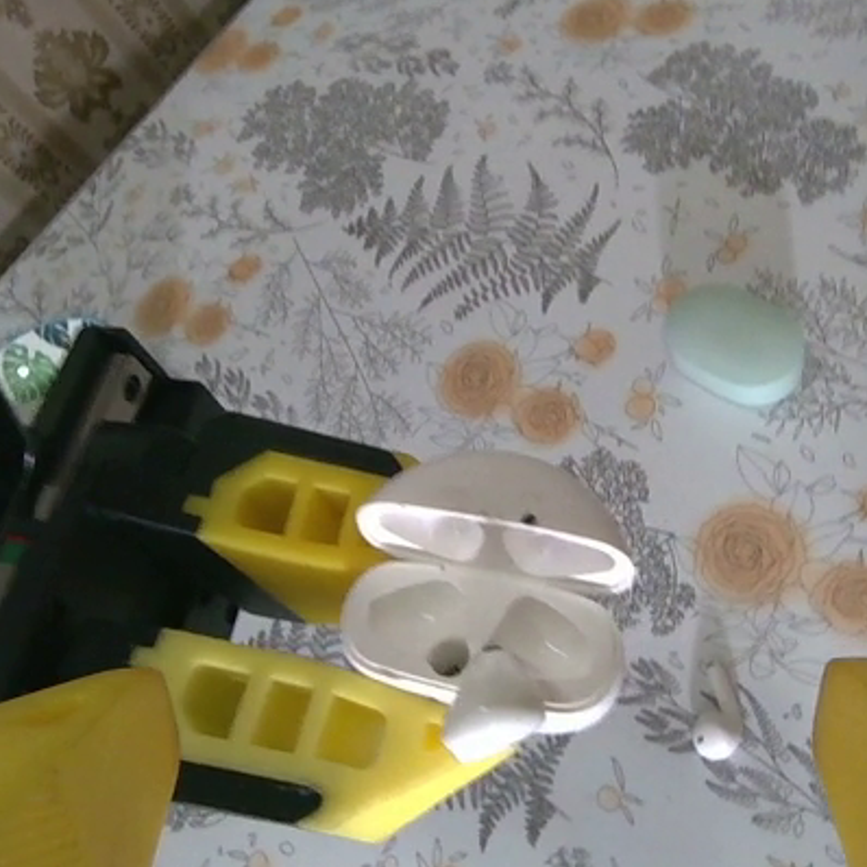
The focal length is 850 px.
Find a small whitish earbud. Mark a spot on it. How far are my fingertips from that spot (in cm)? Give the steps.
Where the fingertips would meet: pixel (496, 706), depth ≈ 9.3 cm
Small whitish earbud: pixel (719, 730), depth ≈ 29.7 cm
Ahead = object depth − fingertip depth = 29.7 − 9.3 = 20.4 cm
Right of the fingertips ≈ 8.1 cm
Down from the fingertips ≈ 8.7 cm
Straight-line distance = √(ahead² + right² + down²) = √(20.4² + 8.1² + 8.7²) = 23.6 cm
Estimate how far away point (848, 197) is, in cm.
38.7
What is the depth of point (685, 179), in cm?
42.1
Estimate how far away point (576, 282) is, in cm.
41.5
